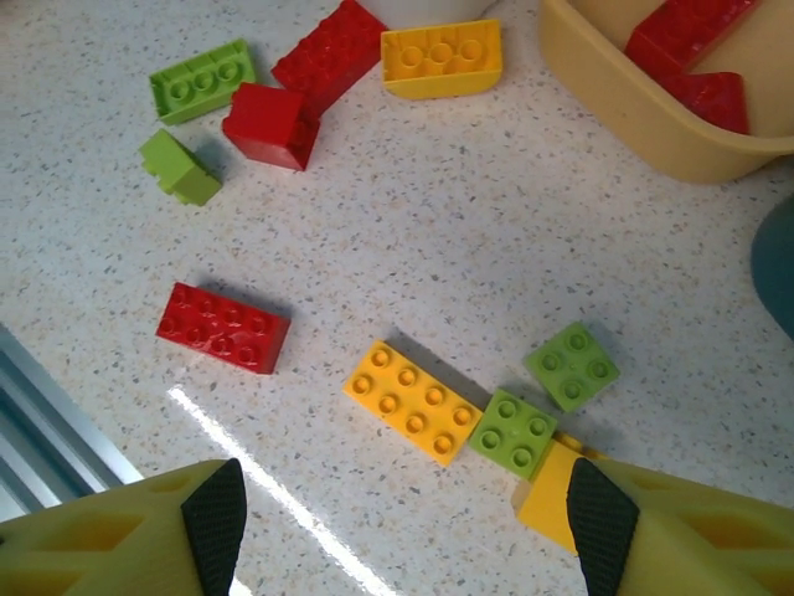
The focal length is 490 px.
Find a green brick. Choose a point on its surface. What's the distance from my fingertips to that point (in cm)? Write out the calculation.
Where the fingertips would meet: at (406, 483), depth ~ 9.3 cm
Green brick: at (516, 433), depth ~ 22.5 cm
Ahead = object depth - fingertip depth = 22.5 - 9.3 = 13.2 cm
Right of the fingertips ~ 5.3 cm
Down from the fingertips ~ 2.6 cm
Distance = sqrt(ahead**2 + right**2 + down**2) = sqrt(13.2**2 + 5.3**2 + 2.6**2) = 14.5 cm
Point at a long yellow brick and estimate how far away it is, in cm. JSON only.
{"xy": [412, 402], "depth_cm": 23.5}
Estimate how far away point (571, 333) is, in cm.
22.6
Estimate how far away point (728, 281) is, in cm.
24.2
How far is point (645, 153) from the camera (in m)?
0.24
